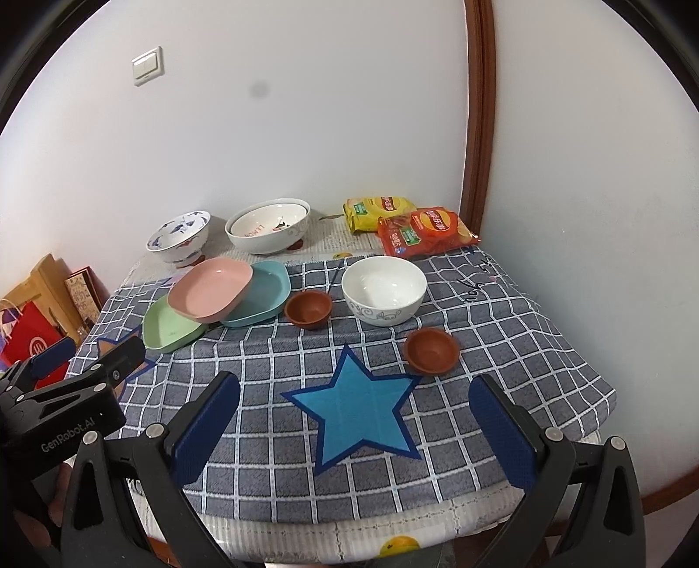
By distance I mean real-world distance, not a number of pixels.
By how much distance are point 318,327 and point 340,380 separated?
91mm

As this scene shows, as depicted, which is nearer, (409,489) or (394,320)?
(409,489)

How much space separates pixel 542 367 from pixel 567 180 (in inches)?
13.87

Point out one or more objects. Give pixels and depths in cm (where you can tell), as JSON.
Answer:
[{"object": "green plate", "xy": [168, 327], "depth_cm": 41.0}, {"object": "blue-patterned bowl", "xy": [179, 236]}, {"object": "pink plate", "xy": [211, 289], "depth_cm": 42.2}, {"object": "small brown bowl", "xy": [308, 307], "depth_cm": 41.4}, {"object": "teal plate", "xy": [262, 297], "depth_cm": 45.6}, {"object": "white bowl", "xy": [383, 289], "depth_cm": 42.5}]

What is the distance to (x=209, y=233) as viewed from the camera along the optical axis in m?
0.657

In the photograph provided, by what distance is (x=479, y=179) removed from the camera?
24.73 inches

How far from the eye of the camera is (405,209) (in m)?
0.599

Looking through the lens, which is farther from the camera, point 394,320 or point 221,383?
point 394,320

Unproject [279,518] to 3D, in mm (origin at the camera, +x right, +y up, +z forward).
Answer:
(-78, -229, 201)

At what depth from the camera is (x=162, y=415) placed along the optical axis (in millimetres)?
279

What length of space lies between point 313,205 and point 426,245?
1.090 ft

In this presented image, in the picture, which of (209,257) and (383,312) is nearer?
(383,312)

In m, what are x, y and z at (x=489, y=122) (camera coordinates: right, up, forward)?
(0.337, 0.440, 0.510)

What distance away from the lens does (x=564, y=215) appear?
0.389 meters

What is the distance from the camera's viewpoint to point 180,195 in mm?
570

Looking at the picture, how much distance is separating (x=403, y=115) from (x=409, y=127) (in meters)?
0.036

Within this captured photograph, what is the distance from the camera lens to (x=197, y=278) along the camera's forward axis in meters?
0.435

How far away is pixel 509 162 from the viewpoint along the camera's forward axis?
1.668ft
